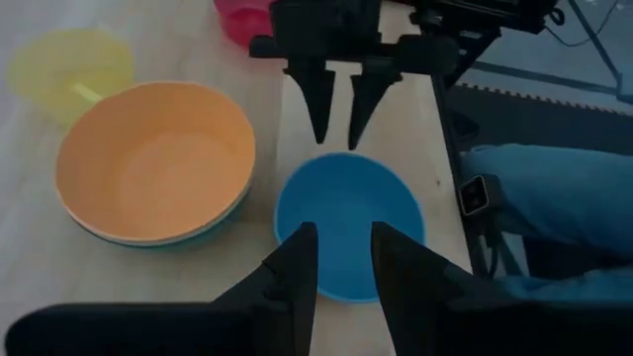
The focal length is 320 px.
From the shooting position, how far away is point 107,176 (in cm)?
30.8

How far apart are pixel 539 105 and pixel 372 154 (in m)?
1.89

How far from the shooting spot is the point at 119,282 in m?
0.30

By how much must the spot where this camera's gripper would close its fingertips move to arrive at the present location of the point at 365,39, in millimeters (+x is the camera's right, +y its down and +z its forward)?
(28, -135, 152)

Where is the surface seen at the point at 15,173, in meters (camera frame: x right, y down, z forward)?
(-0.314, -0.008, 0.328)

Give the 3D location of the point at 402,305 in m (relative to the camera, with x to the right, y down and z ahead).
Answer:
(0.021, 0.031, 0.079)

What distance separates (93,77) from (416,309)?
0.47 meters

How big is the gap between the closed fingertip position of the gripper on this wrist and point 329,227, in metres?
0.25

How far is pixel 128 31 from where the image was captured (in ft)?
1.45

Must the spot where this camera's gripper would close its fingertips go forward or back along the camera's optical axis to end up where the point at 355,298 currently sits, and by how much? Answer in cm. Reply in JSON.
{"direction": "forward", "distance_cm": 18.0}

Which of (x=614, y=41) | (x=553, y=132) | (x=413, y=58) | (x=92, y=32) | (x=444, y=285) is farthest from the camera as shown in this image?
(x=614, y=41)

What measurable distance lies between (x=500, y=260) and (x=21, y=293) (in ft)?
1.66

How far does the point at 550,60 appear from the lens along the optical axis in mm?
2064

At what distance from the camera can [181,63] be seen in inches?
17.18

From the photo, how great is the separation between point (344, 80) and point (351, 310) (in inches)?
12.95

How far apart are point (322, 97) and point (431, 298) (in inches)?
10.48

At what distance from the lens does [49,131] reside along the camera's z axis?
35.6 centimetres

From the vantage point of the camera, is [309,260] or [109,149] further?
[109,149]

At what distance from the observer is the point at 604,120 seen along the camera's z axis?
1.90 metres

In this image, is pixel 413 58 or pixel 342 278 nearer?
pixel 413 58

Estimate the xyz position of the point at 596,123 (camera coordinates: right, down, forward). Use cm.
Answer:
(164.1, -34.1, 186.9)

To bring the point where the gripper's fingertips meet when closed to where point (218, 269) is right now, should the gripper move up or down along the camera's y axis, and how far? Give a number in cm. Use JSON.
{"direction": "down", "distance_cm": 7.2}

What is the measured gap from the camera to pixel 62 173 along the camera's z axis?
0.27 meters

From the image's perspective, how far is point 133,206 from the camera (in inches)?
12.35

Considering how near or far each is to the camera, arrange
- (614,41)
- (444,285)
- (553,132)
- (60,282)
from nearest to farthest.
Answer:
1. (444,285)
2. (60,282)
3. (553,132)
4. (614,41)

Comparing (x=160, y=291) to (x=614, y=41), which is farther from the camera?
(x=614, y=41)

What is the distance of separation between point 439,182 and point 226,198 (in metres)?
0.28
